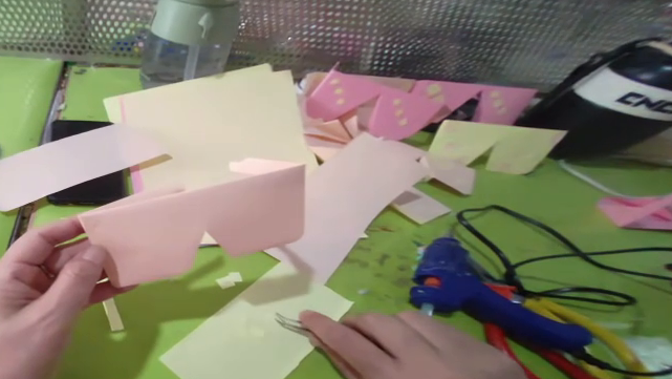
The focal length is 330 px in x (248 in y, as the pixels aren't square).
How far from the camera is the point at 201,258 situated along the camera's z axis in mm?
283

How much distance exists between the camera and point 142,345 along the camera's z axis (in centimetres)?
19.5

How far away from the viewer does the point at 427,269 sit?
0.382 m

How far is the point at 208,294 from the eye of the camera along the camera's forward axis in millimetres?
260

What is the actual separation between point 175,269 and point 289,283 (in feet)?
0.482

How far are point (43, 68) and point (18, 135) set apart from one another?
0.627 feet

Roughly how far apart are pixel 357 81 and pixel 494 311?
0.340 m

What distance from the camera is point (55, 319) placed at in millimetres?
106

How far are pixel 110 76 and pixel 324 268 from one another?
0.442 metres

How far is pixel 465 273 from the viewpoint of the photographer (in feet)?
1.269

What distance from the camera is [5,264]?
0.110m

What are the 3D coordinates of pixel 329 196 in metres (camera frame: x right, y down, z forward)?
(-0.002, 0.008, 0.411)

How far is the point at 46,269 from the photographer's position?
0.133 metres

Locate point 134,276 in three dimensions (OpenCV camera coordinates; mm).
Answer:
(-97, 61, 168)

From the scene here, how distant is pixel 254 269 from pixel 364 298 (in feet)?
0.318

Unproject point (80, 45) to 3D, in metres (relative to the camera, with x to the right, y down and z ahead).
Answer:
(-0.318, -0.287, 0.438)

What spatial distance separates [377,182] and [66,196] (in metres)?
0.326

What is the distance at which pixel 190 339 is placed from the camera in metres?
0.219
